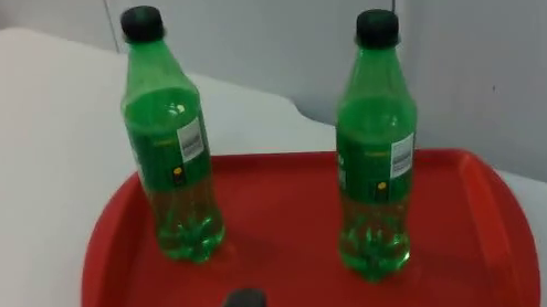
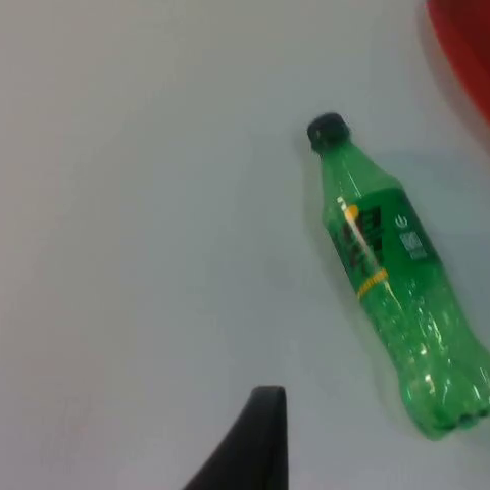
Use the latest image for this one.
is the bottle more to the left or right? right
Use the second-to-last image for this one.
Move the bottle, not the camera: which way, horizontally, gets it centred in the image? right
